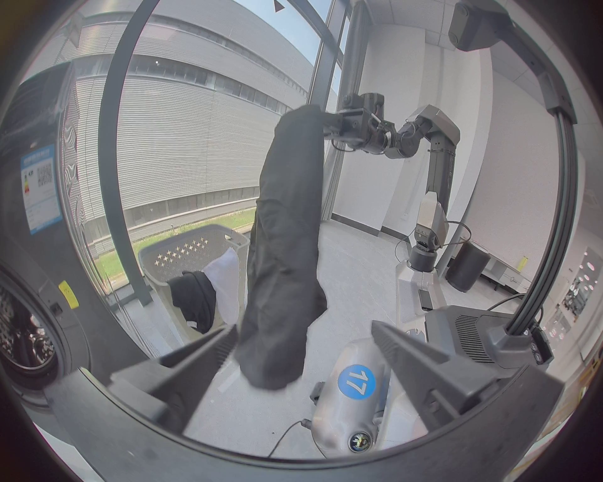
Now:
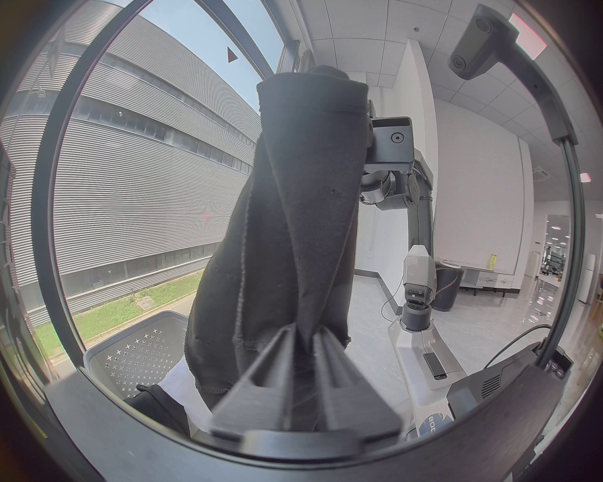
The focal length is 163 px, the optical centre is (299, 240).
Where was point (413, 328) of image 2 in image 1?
[417, 268]
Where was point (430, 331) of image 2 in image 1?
[431, 275]
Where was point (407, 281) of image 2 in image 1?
[416, 223]
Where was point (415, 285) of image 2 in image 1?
[422, 226]
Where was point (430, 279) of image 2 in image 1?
[436, 225]
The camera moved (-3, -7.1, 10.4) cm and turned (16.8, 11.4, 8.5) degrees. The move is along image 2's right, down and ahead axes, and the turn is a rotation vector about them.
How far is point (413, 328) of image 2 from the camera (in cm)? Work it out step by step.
Match in image 1: (417, 268)
Lens distortion: too large to triangulate
Estimated depth ≈ 35.6 cm
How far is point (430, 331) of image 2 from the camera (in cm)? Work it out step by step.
Match in image 1: (431, 275)
Lens distortion: too large to triangulate
Estimated depth ≈ 33.6 cm
